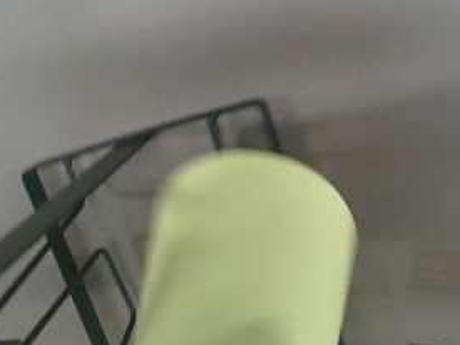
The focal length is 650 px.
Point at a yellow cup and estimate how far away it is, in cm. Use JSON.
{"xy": [253, 233], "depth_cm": 20.3}
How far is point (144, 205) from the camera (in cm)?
33.4
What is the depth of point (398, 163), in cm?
31.0
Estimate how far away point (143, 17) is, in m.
0.31
